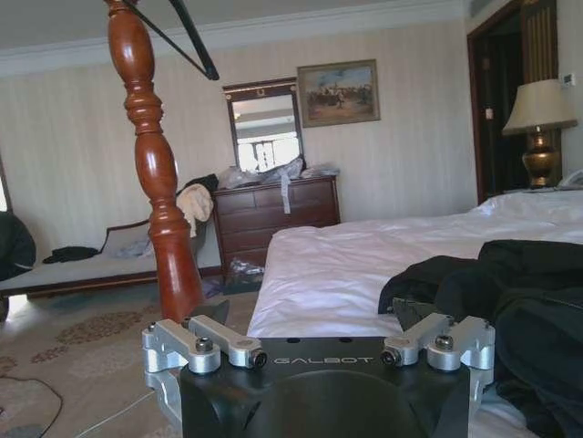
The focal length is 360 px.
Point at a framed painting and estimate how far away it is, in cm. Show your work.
Pixel: (339, 93)
Opposite edges: (299, 97), (377, 89)
Size in the image = √((377 - 299)² + (97 - 89)²) = 78 px
Actual size ≈ 81.6 cm
Distance = focal length × actual size / size in the image = 360 × 81.6 / 78 = 376.6 cm
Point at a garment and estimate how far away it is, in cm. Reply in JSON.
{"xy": [195, 203], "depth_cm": 303.3}
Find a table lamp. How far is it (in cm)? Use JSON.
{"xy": [541, 109], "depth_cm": 237.0}
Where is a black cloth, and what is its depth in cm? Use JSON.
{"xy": [64, 255], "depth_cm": 361.4}
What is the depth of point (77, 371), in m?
1.987
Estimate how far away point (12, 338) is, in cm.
266.8
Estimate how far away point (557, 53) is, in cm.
256.5
